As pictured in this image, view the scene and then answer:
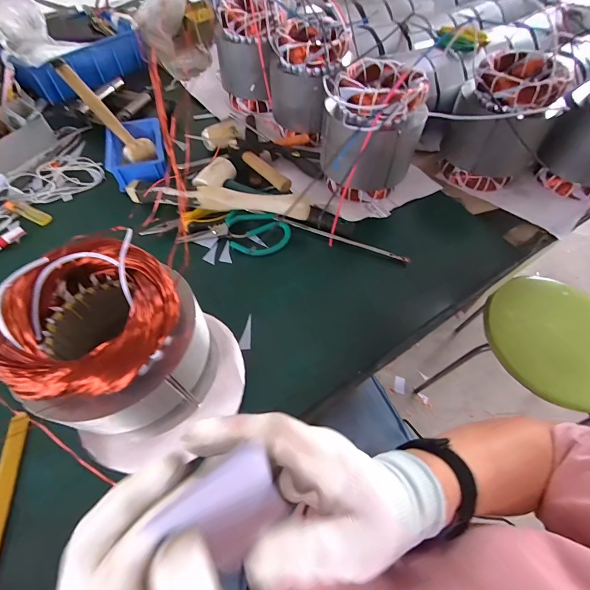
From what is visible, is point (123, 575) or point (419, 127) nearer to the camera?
point (123, 575)

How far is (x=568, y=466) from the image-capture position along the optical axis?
0.846 ft

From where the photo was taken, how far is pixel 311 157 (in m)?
0.630

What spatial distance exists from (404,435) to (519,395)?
70.6cm

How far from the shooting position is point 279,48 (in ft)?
1.846

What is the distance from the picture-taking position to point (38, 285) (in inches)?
10.25

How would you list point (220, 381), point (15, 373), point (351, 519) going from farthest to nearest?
point (220, 381), point (15, 373), point (351, 519)

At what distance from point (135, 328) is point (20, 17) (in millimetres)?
943

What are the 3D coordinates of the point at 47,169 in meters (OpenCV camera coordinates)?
(-0.492, -0.249, 0.628)

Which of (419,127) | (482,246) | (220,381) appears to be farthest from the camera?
(482,246)

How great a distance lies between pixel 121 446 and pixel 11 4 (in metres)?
0.983

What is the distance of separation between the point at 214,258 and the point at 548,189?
25.77 inches

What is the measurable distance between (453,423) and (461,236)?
32.43 inches

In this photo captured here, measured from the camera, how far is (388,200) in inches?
23.13

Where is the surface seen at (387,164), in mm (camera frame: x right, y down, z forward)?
(149, -210, 509)

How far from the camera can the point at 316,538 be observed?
0.515 feet

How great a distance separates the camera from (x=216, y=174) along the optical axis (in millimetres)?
568

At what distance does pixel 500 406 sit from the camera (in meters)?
1.084

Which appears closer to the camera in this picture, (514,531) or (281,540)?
(281,540)

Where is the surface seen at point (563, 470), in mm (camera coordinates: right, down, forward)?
(221, 144, 260)

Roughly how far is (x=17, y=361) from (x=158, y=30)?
96.1 cm

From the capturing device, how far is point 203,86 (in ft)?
2.561

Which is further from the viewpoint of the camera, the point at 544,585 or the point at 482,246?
the point at 482,246
